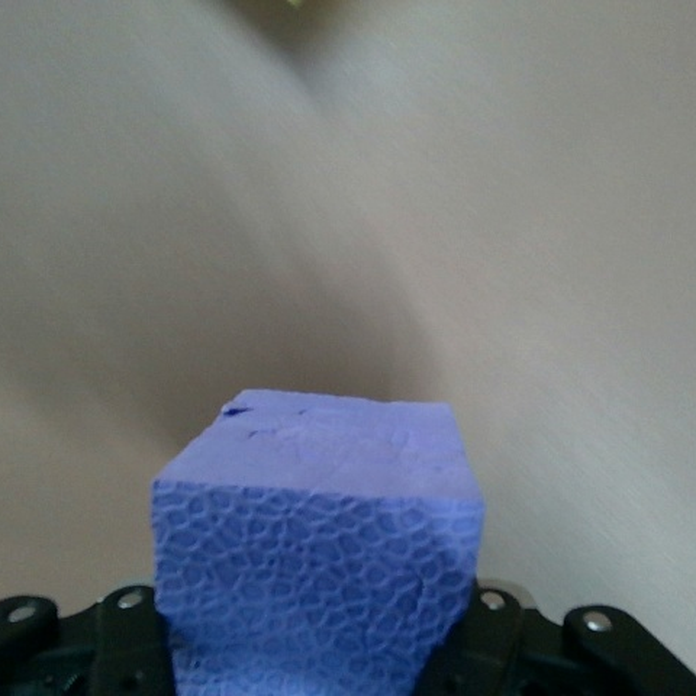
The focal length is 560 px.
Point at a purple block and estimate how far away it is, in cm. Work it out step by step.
Location: (319, 518)
Opposite edges: (155, 543), (479, 543)
Span in the image = 479 − 155 = 324 px
Physical span ≈ 5.7 cm
Depth = focal length × physical span ÷ span in the image = 560 × 5.7 ÷ 324 = 9.9 cm
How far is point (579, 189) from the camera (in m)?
0.17
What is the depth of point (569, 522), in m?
0.19
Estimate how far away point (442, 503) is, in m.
0.10
